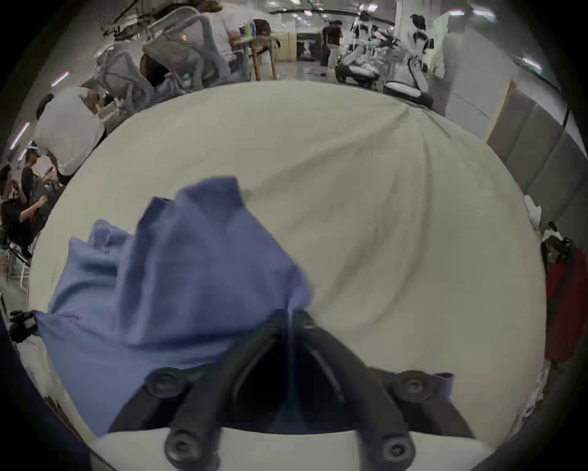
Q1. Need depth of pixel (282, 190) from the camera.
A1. 174 millimetres

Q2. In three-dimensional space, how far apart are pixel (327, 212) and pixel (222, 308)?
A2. 121 millimetres

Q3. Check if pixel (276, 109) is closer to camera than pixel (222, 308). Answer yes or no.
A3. no

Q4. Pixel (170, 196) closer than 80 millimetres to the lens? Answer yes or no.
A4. no

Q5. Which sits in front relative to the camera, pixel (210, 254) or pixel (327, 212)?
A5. pixel (210, 254)

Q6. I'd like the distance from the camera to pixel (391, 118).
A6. 298 millimetres

